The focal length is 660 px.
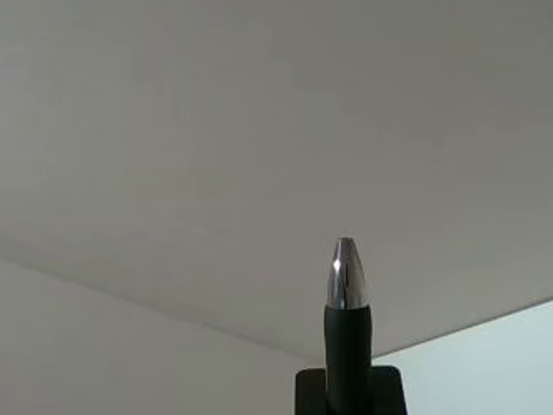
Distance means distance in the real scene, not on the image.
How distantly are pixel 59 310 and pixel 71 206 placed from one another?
1.008ft

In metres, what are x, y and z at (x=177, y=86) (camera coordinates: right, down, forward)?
(-0.053, -0.066, 0.359)

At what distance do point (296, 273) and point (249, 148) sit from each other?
22.4 cm

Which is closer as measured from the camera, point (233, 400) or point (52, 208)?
point (52, 208)

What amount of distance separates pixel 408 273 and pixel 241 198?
0.15m

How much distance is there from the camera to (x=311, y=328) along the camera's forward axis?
2.521 ft

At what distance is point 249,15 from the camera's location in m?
0.29

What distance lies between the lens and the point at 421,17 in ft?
0.85

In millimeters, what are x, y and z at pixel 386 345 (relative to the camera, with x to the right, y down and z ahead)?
(127, 157, 747)

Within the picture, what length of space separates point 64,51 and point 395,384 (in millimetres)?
279

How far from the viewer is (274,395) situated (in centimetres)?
88.7

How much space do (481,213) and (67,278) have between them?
60.7 centimetres

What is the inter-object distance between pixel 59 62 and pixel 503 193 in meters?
0.26

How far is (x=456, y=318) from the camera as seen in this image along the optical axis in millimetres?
595

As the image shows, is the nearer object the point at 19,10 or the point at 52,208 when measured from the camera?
the point at 19,10

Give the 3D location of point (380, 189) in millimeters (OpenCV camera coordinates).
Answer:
(65, -11, 407)

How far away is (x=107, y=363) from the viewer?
0.85 m

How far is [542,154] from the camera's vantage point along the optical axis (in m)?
0.32

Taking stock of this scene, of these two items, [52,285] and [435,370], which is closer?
[435,370]

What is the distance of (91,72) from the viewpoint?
37.2cm

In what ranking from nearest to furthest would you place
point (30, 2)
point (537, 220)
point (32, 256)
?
point (30, 2) → point (537, 220) → point (32, 256)

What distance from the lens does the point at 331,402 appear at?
0.15 meters

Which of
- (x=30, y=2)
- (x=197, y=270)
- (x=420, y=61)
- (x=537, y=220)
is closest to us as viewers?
(x=420, y=61)
